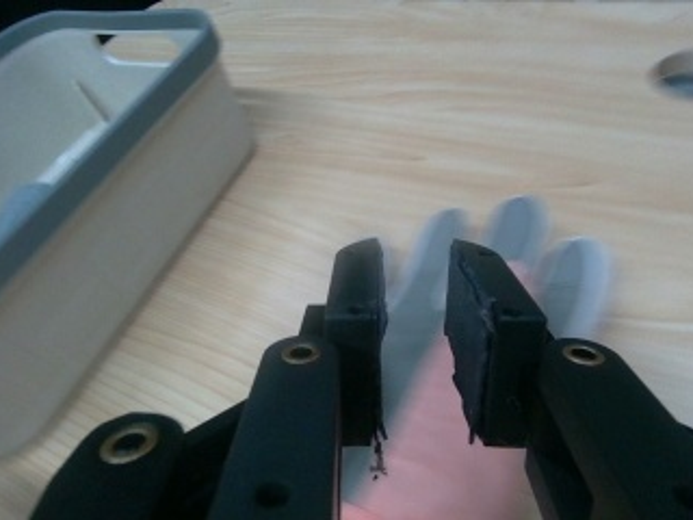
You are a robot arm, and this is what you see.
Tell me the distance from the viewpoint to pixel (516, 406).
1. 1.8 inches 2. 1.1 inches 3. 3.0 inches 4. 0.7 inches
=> 3
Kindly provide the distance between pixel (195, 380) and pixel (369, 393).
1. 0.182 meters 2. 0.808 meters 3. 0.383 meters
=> 1
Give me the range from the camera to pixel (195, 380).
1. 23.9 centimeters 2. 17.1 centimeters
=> 1
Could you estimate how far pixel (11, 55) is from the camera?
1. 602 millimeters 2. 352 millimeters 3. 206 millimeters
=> 2
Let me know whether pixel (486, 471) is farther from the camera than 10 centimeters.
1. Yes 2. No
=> 1
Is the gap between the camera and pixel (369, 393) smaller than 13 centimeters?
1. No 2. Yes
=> 2
